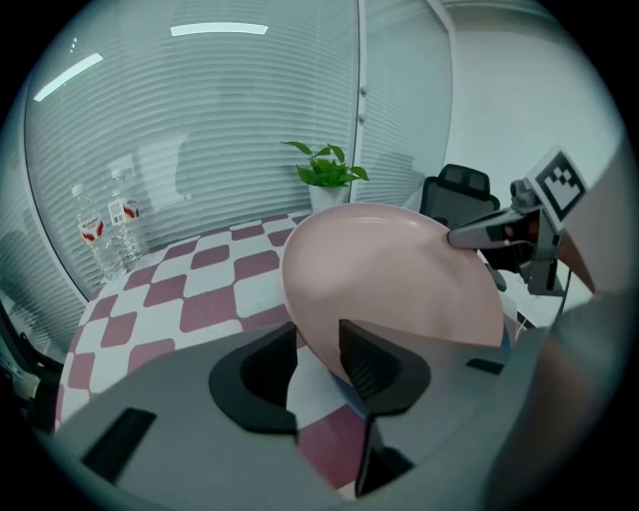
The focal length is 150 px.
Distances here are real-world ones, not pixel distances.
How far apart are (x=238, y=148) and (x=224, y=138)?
4.5 cm

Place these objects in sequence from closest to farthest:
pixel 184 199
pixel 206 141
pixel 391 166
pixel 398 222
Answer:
1. pixel 398 222
2. pixel 206 141
3. pixel 184 199
4. pixel 391 166

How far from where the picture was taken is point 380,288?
0.149 m

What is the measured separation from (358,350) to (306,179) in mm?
402

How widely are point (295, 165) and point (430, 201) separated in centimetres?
92.0

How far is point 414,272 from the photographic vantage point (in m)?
0.159

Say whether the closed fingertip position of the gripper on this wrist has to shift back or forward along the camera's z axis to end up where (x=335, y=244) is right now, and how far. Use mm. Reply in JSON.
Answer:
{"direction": "forward", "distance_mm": 56}

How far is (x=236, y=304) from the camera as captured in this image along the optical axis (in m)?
0.184

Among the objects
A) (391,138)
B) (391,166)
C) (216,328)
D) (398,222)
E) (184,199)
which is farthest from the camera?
(391,166)

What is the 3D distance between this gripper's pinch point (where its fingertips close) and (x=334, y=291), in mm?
34

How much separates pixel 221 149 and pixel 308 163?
0.262m

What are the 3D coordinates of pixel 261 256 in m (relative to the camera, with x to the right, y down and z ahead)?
(-0.108, 0.010, 0.276)

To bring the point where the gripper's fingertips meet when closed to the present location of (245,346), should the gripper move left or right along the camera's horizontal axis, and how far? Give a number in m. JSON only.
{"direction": "left", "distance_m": 0.042}

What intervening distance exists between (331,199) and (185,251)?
391 mm

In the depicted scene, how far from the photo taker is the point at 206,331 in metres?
0.146

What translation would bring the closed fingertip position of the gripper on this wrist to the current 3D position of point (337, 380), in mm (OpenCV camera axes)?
(11, 67, 3)

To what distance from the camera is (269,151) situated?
0.369 metres

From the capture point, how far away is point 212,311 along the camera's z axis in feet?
0.560

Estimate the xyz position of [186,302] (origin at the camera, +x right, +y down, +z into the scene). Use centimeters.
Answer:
(-19.6, 7.7, 17.6)

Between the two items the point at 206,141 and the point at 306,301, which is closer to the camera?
the point at 306,301

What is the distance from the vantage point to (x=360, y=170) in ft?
1.334

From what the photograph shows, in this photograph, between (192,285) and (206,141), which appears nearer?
(192,285)

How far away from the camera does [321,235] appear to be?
0.164 m

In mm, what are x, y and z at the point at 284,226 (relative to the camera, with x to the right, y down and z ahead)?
(-89, -68, 389)

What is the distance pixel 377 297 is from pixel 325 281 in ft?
0.185

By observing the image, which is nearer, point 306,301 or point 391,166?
point 306,301

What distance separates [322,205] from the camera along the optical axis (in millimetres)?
405
